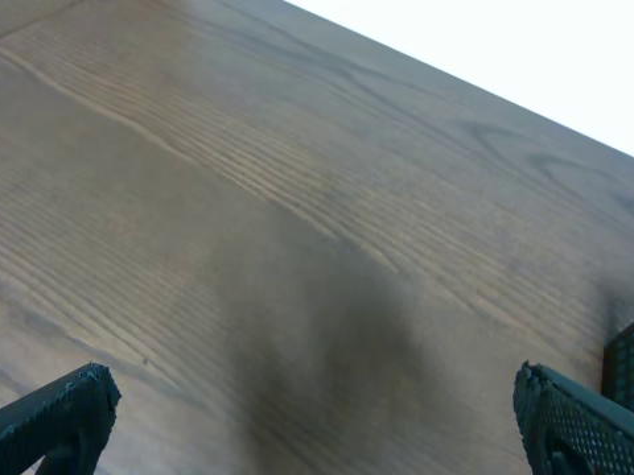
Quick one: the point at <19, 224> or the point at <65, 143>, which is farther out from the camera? point at <65, 143>
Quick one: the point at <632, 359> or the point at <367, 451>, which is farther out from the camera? point at <632, 359>
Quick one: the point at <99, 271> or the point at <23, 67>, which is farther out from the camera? point at <23, 67>
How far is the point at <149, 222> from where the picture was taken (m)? 0.369
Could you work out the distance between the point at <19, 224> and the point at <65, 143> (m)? 0.099
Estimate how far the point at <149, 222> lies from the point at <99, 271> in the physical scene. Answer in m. 0.059
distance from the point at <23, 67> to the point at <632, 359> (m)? 0.643
